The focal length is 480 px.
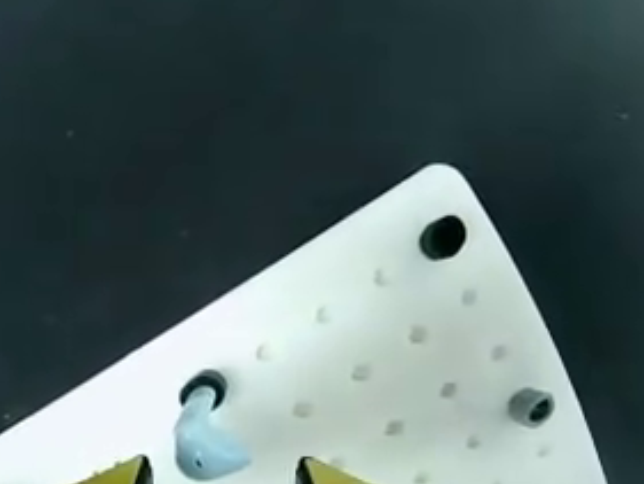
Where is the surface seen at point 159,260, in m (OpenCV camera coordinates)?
(-0.049, 0.005, 0.139)

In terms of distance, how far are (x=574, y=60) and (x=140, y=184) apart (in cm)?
17.1

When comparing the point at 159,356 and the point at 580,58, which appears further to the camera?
the point at 580,58

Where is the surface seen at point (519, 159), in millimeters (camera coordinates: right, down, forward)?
(69, -29, 158)

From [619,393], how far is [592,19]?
0.152 m

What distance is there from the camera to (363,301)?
0.138m

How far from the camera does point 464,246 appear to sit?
0.144 metres

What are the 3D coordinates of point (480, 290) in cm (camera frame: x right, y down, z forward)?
(4.9, 1.4, 14.3)

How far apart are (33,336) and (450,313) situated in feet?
0.428

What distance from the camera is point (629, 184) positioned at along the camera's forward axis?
164mm

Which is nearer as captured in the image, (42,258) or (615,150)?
(42,258)

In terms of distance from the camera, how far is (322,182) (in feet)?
0.486

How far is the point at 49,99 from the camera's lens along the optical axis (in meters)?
0.141

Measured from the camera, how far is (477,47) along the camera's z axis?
0.530 ft

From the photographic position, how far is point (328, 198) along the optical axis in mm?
148

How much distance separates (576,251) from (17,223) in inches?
7.55

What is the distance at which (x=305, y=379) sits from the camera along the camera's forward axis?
13.4cm

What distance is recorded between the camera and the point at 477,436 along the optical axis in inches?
5.44

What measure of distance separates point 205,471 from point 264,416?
3.6cm

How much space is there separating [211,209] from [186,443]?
71mm
